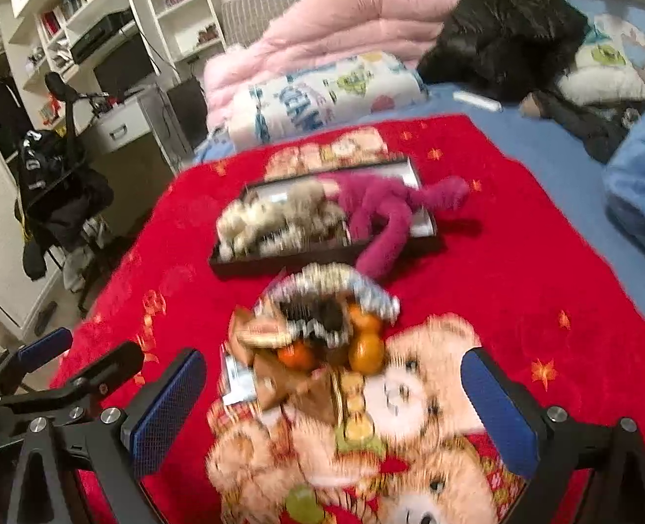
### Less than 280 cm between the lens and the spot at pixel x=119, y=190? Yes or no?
Yes.

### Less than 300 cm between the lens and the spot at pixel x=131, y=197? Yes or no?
Yes.

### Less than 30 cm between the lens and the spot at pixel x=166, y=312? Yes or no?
No.

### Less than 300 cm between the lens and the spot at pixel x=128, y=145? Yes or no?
Yes.

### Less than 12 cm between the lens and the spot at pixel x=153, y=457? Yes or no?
Yes.

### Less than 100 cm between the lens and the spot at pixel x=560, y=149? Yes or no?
Yes.

